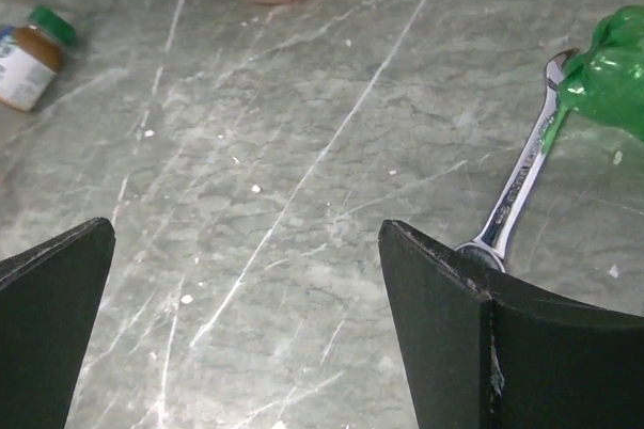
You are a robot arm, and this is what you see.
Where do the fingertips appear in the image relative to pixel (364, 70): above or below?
below
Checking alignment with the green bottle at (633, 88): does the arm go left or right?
right
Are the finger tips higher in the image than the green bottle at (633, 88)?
no
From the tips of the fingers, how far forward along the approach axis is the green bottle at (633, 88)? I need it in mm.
96 mm
